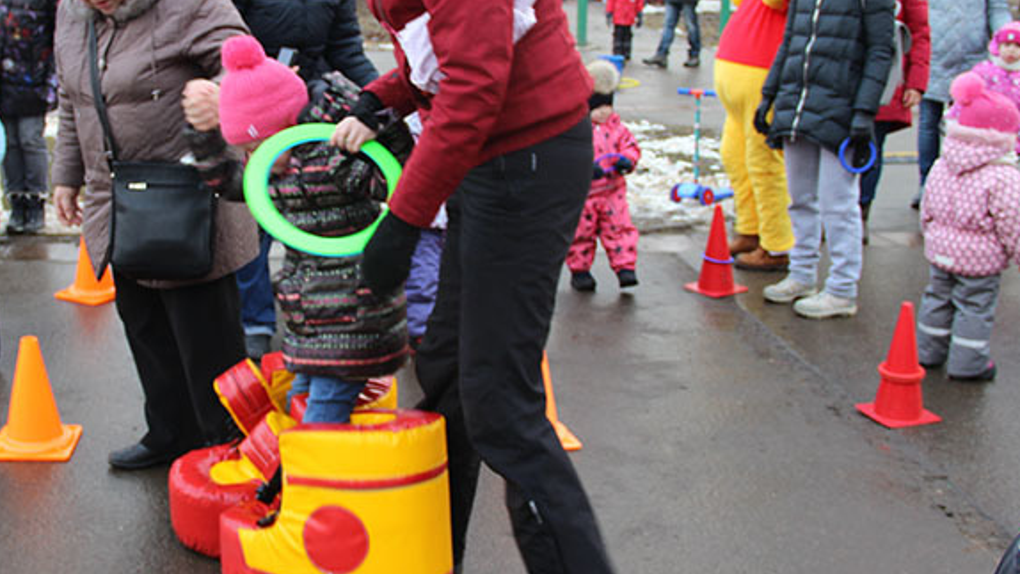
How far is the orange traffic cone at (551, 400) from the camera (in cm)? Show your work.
Edge pixels: (541, 360), (577, 451)
True size ≈ 36.1 cm
Apparent size = sqrt((577 - 541)^2 + (451 - 360)^2) = 98 px
Focal length ≈ 1220 px
Distance from the camera = focal length * true size / apparent size = 1220 * 36.1 / 98 = 449.4 cm
